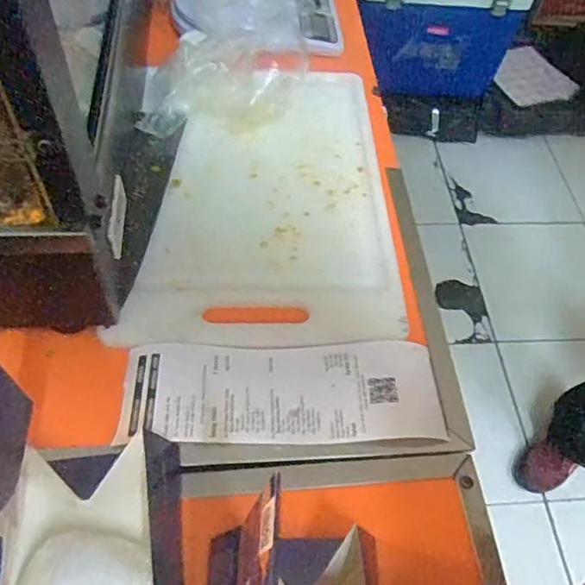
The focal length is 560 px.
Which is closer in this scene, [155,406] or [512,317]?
[155,406]

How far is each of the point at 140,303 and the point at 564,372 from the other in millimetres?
1219

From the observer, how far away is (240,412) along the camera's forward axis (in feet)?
1.341

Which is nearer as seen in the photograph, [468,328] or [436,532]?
[436,532]

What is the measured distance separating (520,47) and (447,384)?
1.545 metres

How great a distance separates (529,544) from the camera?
3.977 ft

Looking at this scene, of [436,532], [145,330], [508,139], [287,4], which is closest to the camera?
[436,532]

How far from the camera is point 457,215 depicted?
1.627m

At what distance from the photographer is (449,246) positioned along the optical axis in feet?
5.163

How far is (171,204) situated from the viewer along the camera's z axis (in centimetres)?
49.8

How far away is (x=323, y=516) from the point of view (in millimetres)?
381

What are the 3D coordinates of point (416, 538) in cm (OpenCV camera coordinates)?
(8.3, 16.5, 37.7)

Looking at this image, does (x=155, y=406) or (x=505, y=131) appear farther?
(x=505, y=131)

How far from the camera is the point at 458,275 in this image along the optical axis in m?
1.536

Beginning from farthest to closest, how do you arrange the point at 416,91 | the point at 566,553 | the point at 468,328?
1. the point at 416,91
2. the point at 468,328
3. the point at 566,553

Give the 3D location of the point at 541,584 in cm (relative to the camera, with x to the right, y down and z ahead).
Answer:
(52.4, 61.5, 118.6)

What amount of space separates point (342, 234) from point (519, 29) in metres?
1.391

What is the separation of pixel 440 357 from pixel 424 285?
7.2cm

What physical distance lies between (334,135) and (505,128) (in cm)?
146.6

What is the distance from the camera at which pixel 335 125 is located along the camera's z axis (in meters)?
0.567

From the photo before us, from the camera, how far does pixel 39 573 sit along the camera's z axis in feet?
1.013

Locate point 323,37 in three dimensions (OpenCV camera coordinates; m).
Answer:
(0.035, -0.295, 0.651)

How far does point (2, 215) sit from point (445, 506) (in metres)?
0.340
